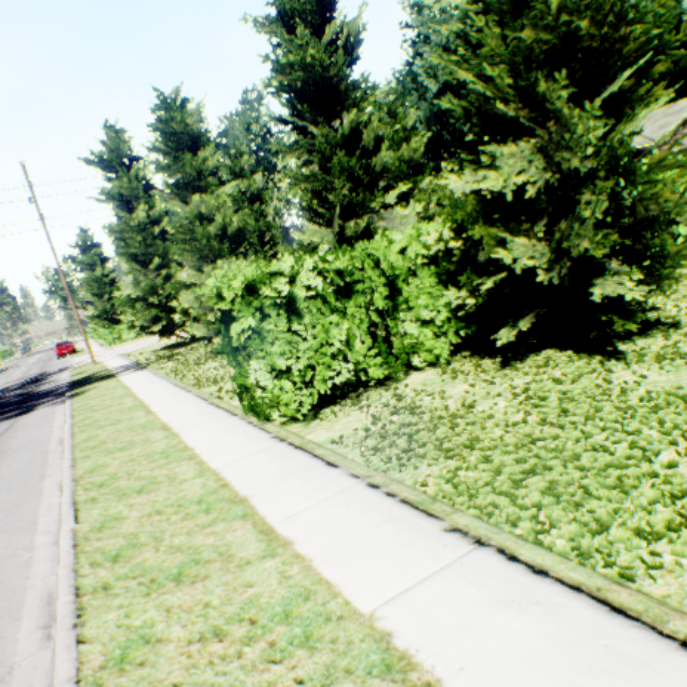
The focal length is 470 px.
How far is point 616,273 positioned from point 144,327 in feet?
80.6

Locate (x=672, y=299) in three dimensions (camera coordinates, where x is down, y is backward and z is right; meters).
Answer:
(-0.85, -10.74, 6.89)

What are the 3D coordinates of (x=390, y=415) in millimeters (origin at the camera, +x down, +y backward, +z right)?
(1155, -7459, 705)

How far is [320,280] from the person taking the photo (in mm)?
7849

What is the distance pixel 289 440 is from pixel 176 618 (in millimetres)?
3692

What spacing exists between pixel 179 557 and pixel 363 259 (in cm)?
592

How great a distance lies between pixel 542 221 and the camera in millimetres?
7825

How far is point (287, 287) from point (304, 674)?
5.65 metres

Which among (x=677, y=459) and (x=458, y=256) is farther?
(x=458, y=256)

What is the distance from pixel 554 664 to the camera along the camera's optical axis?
8.53ft

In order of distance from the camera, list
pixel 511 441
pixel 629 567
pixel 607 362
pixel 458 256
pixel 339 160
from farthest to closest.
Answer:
1. pixel 339 160
2. pixel 458 256
3. pixel 607 362
4. pixel 511 441
5. pixel 629 567

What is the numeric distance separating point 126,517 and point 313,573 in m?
3.12

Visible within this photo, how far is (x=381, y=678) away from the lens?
2681mm

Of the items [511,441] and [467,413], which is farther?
[467,413]

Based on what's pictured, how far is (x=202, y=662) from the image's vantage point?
3.05 m

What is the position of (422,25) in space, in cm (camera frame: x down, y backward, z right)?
(-3856, -6319, 930)

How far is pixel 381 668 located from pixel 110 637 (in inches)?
89.1

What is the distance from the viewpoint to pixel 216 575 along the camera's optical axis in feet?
13.2

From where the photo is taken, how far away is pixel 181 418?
10079mm

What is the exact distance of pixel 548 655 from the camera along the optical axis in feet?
8.74

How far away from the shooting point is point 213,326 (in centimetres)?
1784

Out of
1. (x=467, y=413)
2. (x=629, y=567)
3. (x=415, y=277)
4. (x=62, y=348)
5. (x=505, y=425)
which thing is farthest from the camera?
(x=62, y=348)
